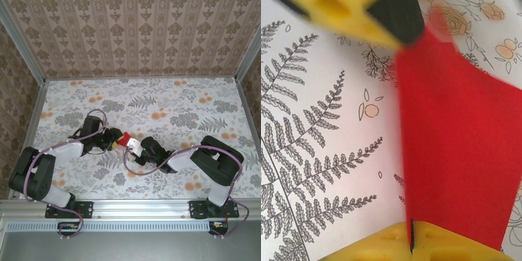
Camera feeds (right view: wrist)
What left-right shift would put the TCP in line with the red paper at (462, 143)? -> Right: 27mm
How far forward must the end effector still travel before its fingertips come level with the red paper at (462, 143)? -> 50mm
